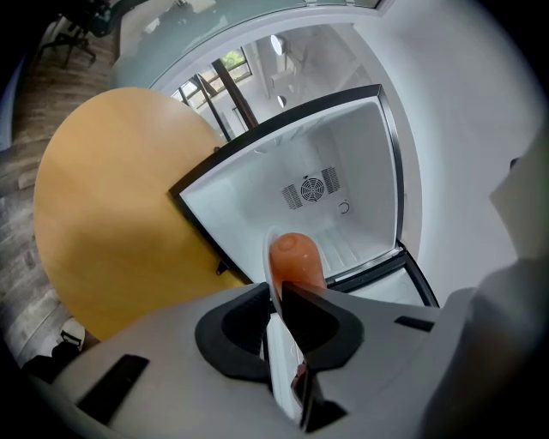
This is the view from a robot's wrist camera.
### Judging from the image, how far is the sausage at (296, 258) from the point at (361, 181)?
349mm.

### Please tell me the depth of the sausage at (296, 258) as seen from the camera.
104mm.

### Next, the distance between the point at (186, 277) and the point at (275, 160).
386mm.

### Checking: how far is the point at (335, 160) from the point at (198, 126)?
600mm.

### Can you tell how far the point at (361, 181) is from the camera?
326mm.

